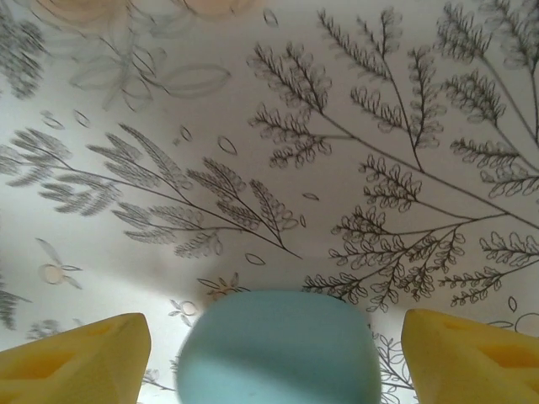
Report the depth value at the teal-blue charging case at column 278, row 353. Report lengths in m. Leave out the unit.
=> 0.085
